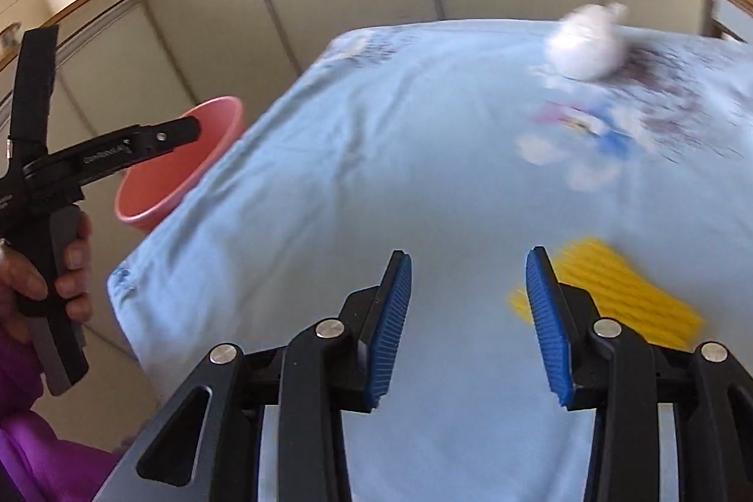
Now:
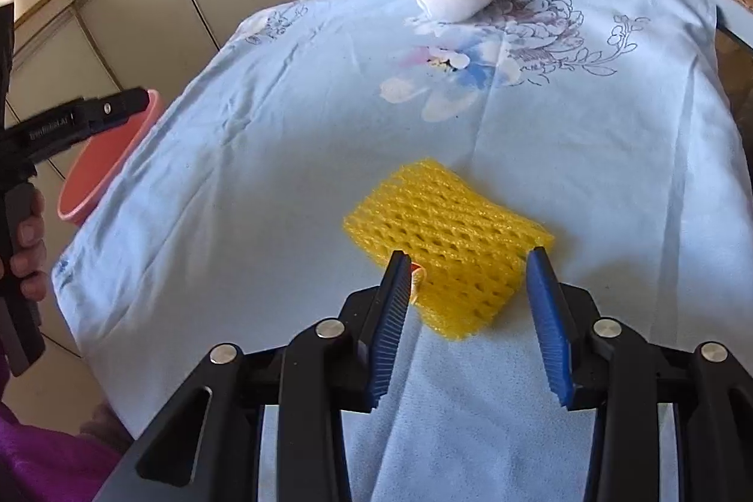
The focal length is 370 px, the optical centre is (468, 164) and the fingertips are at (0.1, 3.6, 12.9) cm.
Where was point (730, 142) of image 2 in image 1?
out of view
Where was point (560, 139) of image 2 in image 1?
[699, 222]
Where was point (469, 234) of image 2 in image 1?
[639, 316]
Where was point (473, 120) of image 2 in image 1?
[619, 195]
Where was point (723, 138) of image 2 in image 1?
out of view
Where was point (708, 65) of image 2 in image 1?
out of view
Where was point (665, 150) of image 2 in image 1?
out of view
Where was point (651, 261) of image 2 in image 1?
out of view
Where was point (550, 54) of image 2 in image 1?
[679, 128]
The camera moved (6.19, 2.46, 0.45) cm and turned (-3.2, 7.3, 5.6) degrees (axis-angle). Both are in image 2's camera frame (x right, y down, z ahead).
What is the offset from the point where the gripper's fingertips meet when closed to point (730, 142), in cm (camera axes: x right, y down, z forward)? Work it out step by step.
Same point in image 1: out of view, so can't triangulate
Depth: about 15.5 cm
Right of the camera: about 13.5 cm
Down from the camera: about -1.1 cm
From the fingertips = (right, down, depth) - fingertips = (13.5, -1.1, 15.5) - (0.1, 3.6, 12.9) = (13.4, -4.7, 2.6) cm
Between the fingers? no
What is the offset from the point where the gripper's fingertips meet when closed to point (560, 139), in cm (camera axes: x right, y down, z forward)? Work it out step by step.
Same point in image 1: (699, 222)
Lens distortion: too large to triangulate
Depth: about 19.3 cm
Right of the camera = (x - centre x) * depth / focal length = (560 - 468) * 19.3 / 370 = 4.8 cm
Down from the camera = (y - centre y) * depth / focal length = (139 - 164) * 19.3 / 370 = -1.3 cm
From the fingertips = (right, down, depth) - fingertips = (4.8, -1.3, 19.3) - (0.1, 3.6, 12.9) = (4.7, -4.9, 6.4) cm
Between the fingers? no
